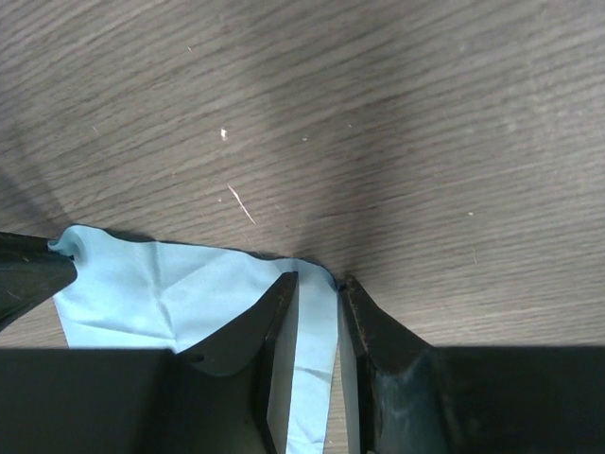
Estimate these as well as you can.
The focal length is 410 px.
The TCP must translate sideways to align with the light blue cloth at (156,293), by 0.068 m left.
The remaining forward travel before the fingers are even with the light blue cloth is 0.009 m.
